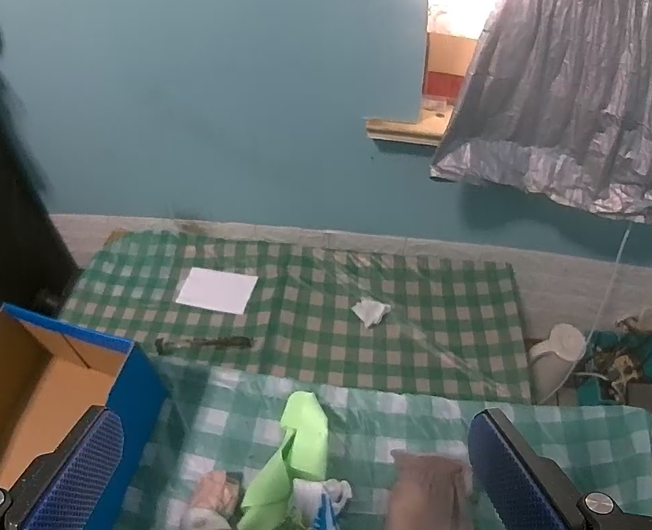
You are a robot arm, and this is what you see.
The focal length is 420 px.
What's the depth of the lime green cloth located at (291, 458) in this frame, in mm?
379 millimeters.
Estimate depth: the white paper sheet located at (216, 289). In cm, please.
102.4 centimeters.
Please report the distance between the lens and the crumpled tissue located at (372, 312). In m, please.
0.951 meters.
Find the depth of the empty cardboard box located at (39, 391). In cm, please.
45.5 centimeters.
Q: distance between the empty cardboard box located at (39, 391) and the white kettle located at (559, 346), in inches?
46.4 inches.
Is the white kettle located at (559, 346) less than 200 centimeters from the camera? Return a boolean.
True
